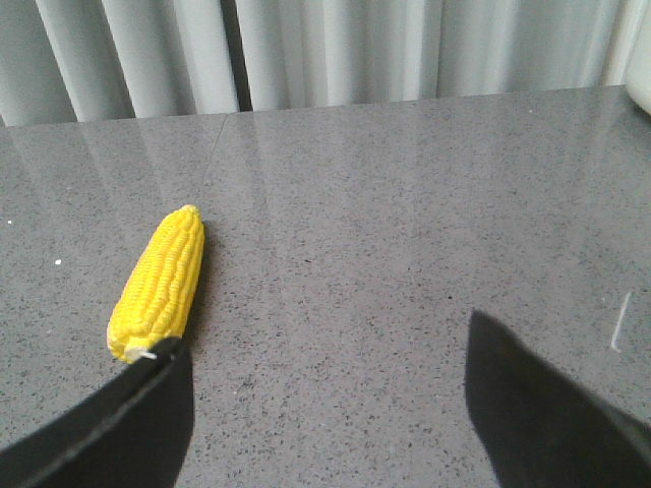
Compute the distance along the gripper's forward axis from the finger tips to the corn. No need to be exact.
20 centimeters
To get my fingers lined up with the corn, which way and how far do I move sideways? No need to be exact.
left: 12 centimeters
